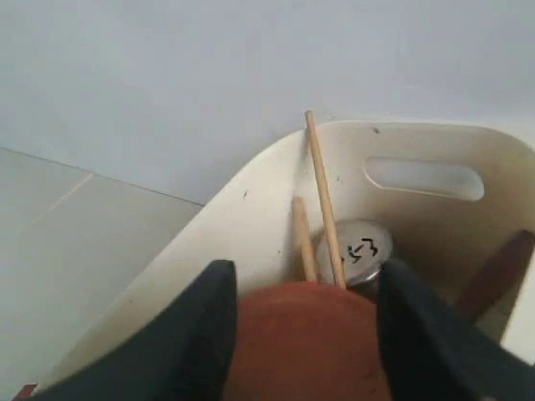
Along the tool axis, the chopsticks seen at (324, 192) sits beyond the tool tip by 15.7 cm.
The side of the gripper that the chopsticks seen at (324, 192) is on is the right.
